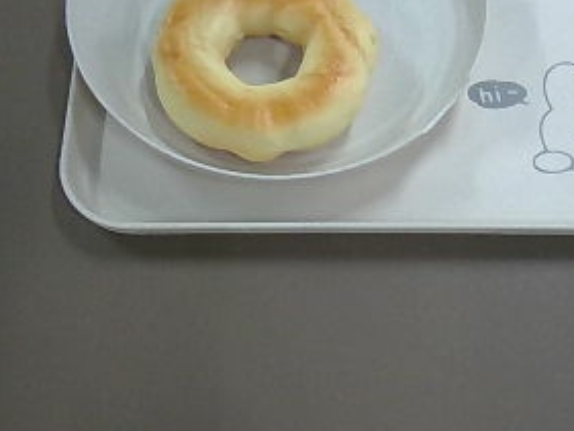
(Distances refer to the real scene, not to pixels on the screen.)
1. Checking: how far is point 485,352 from point 113,250?
about 17.0 centimeters
2. What distance is point 344,370 from the camera at?
about 39.9 centimeters
3. Are the camera and point 485,352 more than 20 centimeters apart?
yes
4. What is the depth value of point 113,250?
about 42.9 centimeters
5. Please identify which of point 495,376 and point 39,19 is nearest the camera.
point 495,376
6. Estimate how far from the lens point 66,227 is.
about 43.5 centimeters
